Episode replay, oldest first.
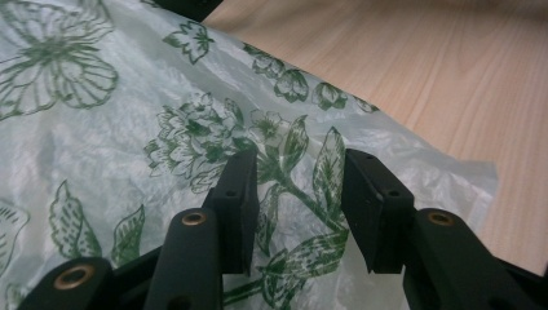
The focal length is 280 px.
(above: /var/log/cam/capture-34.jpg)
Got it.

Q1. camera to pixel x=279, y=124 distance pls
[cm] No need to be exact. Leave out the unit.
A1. 11

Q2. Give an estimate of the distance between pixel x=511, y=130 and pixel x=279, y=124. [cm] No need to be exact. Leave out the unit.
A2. 13

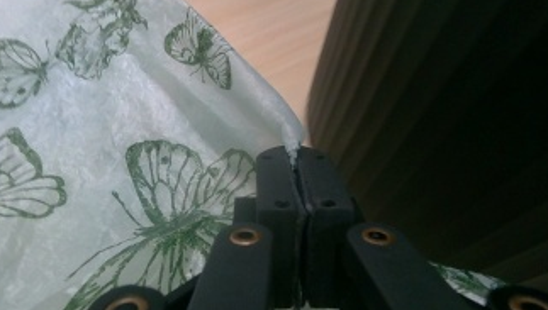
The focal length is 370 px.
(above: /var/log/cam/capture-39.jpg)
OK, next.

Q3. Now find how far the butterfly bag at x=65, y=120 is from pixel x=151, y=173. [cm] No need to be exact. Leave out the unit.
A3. 5

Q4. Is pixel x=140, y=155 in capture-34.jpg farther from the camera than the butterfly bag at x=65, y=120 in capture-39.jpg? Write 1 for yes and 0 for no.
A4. 0

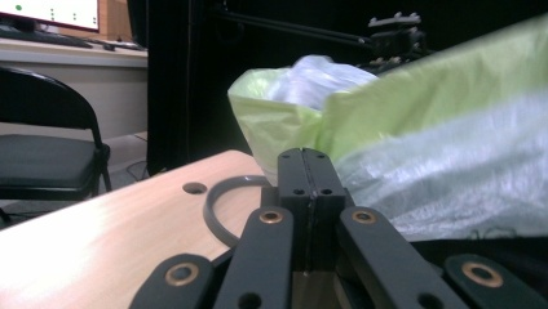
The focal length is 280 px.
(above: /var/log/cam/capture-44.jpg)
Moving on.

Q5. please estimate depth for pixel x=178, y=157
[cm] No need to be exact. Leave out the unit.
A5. 169

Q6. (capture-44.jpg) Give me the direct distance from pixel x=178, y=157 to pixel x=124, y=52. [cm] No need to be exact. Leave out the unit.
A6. 67

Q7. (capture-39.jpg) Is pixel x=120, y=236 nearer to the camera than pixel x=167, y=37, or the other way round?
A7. pixel x=120, y=236

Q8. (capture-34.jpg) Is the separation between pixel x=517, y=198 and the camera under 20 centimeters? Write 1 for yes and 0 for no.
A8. 1

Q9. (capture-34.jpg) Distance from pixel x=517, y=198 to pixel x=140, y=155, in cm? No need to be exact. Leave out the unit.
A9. 17

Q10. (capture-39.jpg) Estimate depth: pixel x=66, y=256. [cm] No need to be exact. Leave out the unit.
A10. 12

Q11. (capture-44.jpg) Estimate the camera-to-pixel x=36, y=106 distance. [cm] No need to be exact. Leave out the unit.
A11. 76

